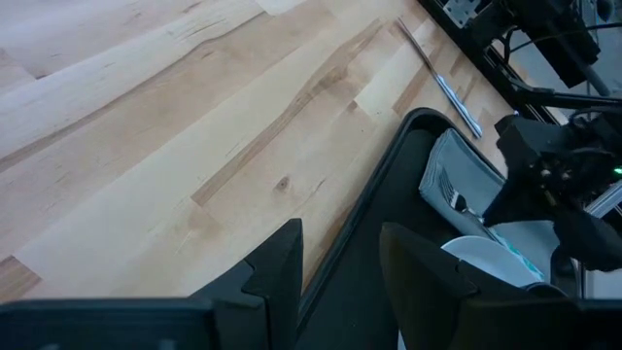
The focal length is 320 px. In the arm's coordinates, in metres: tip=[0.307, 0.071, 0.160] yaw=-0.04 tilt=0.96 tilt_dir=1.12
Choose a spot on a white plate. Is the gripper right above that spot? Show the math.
White plate: at (473, 249)
Where the gripper would land: (220, 294)
Error right in the picture ≈ 0.274 m
Error up in the picture ≈ 0.065 m
Picture right, in the arm's axes = (cos(yaw), sin(yaw)) = (cos(-0.04), sin(-0.04)) = (0.999, -0.040)
Picture up, in the arm's axes = (-sin(yaw), cos(yaw)) = (0.040, 0.999)
Move = error right × picture right + error up × picture up = 0.274 × (0.999, -0.040) + 0.065 × (0.040, 0.999) = (0.276, 0.054) m
New position = tip + move = (0.307, 0.071) + (0.276, 0.054) = (0.583, 0.125) m
Length of the move = √(0.276² + 0.054²) = 0.281 m
Lined up (within 0.02 m)? 0.281 ≥ 0.02, so no
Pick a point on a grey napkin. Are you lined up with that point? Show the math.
Grey napkin: at (476, 180)
Where the gripper would land: (220, 294)
Error right in the picture ≈ 0.315 m
Error up in the picture ≈ 0.166 m
Picture right, in the arm's axes = (cos(yaw), sin(yaw)) = (cos(-0.04), sin(-0.04)) = (0.999, -0.040)
Picture up, in the arm's axes = (-sin(yaw), cos(yaw)) = (0.040, 0.999)
Move = error right × picture right + error up × picture up = 0.315 × (0.999, -0.040) + 0.166 × (0.040, 0.999) = (0.321, 0.153) m
New position = tip + move = (0.307, 0.071) + (0.321, 0.153) = (0.628, 0.224) m
Length of the move = √(0.321² + 0.153²) = 0.356 m
Lined up (within 0.02 m)? 0.356 ≥ 0.02, so no
